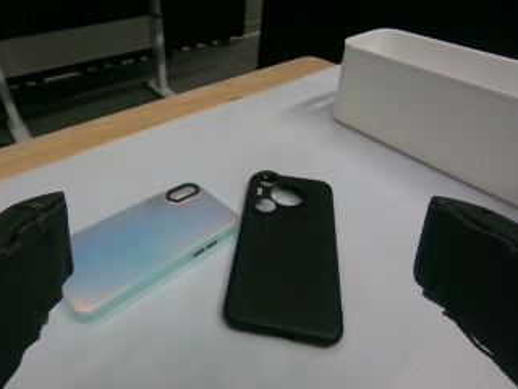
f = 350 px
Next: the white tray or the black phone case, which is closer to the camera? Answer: the black phone case
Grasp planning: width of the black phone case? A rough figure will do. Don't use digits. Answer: seven centimetres
